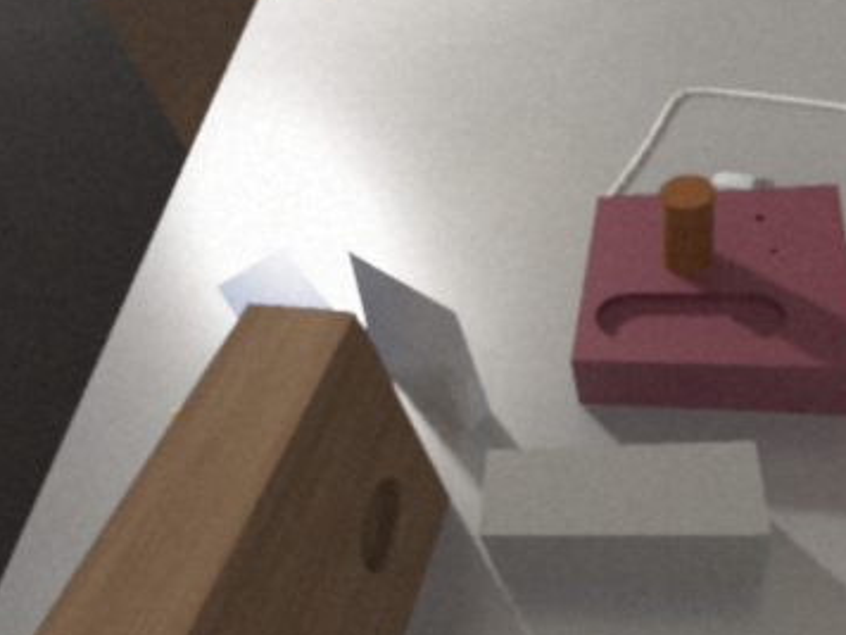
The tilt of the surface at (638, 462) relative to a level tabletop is 0 deg.
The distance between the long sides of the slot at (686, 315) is 3.3 cm.
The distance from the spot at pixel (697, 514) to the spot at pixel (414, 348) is 18.4 cm.
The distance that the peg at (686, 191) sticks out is 4.7 cm.
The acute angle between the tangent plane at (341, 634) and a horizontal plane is 90 deg.
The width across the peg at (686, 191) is 2.7 cm.
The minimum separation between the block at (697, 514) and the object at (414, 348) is 5.3 cm.
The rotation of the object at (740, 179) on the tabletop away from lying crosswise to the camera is 33 deg.
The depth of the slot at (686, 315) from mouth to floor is 0.8 cm.
